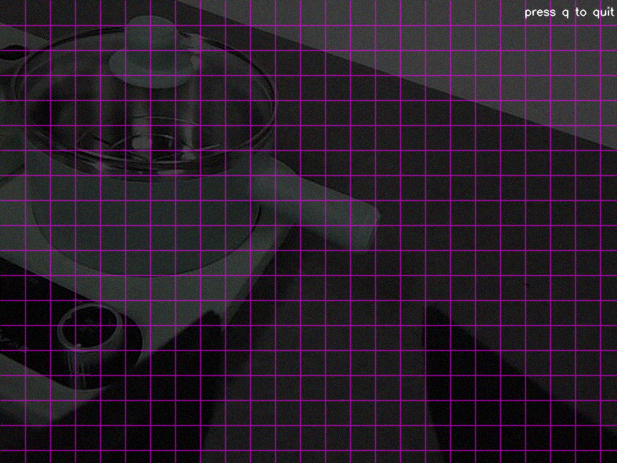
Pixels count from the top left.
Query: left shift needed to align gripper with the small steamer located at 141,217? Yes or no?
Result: Yes.
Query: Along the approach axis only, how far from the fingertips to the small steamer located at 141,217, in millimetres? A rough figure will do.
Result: 203mm.
